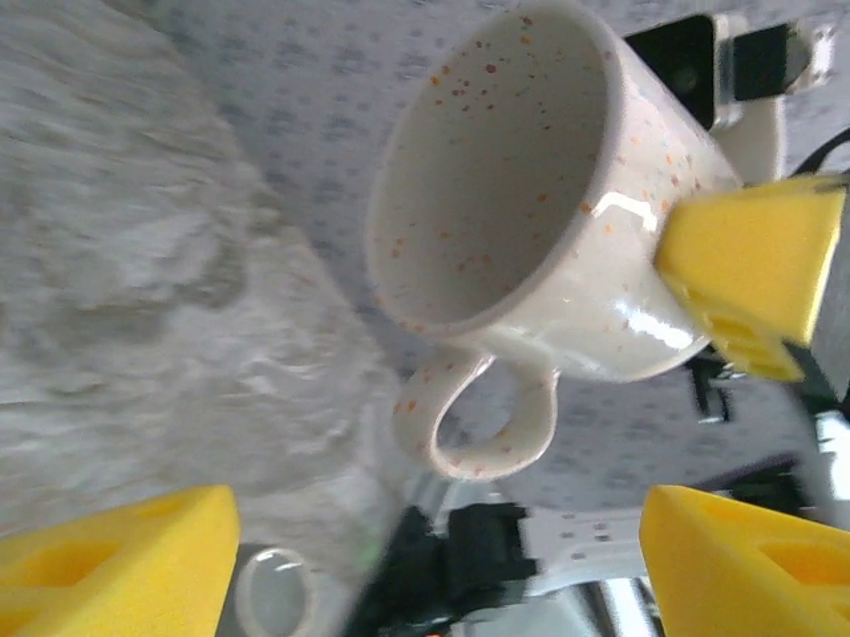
Q: To bring the speckled mug into line with the stationary gripper, toward which side of the picture should it be moved?
A: left
Q: Down or up in the picture: which way must the handle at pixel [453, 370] go to end up at the speckled mug?
A: up
